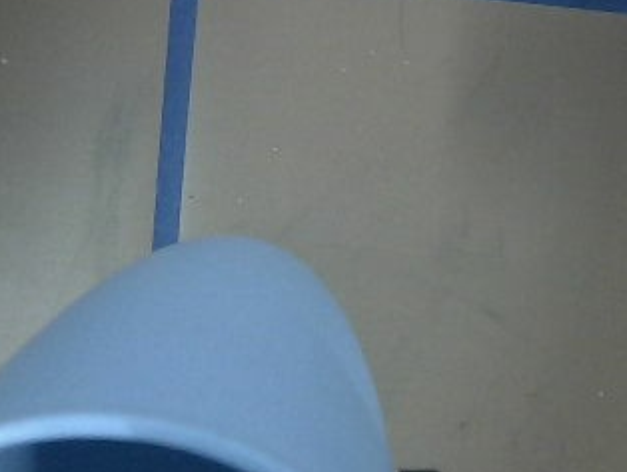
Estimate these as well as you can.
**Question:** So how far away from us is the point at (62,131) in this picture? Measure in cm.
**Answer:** around 35.1cm

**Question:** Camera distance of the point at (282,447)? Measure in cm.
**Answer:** around 12.4cm

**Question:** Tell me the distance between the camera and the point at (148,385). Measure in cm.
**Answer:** around 12.9cm

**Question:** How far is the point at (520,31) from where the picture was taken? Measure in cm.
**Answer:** around 33.5cm

